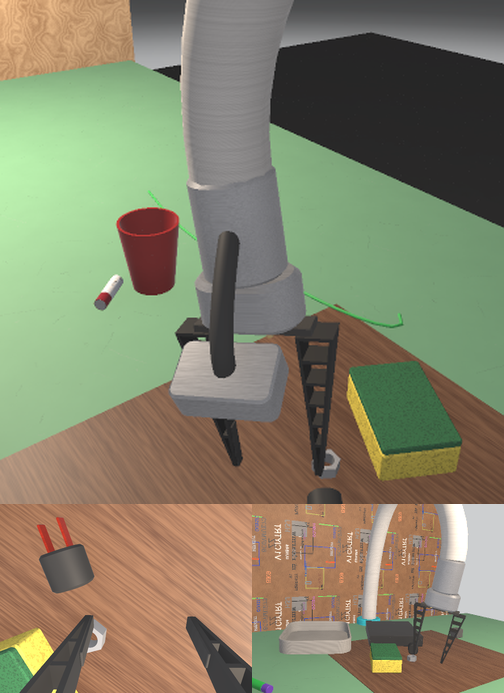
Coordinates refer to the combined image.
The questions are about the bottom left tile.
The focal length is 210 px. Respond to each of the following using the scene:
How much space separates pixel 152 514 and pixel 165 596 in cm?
5.1

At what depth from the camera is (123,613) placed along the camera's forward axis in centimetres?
14.4

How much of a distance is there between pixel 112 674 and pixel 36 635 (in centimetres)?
6.4

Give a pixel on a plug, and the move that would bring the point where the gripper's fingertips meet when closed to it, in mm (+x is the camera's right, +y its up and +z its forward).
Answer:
(64,561), offset (-42, 35, -24)

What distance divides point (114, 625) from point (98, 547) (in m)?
0.054

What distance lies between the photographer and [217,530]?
11.7 centimetres

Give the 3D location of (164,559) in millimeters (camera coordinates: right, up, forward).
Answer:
(23, 24, 127)

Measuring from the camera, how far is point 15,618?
16.1 centimetres

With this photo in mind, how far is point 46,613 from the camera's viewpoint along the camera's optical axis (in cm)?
15.4

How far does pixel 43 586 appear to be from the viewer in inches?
5.82

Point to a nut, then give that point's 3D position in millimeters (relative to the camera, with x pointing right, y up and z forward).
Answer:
[100, 636], at (-17, -25, 141)

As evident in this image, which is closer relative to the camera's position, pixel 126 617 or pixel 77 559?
pixel 77 559

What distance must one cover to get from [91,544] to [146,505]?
0.134ft

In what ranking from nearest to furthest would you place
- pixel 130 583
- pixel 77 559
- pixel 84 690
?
pixel 77 559 → pixel 130 583 → pixel 84 690

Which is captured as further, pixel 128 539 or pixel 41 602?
pixel 41 602

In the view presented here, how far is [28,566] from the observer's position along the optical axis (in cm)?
14.5

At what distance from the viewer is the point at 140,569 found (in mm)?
132

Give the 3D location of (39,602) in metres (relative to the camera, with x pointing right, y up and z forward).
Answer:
(-0.063, -0.003, 0.152)

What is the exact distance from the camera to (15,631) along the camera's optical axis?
0.540 feet
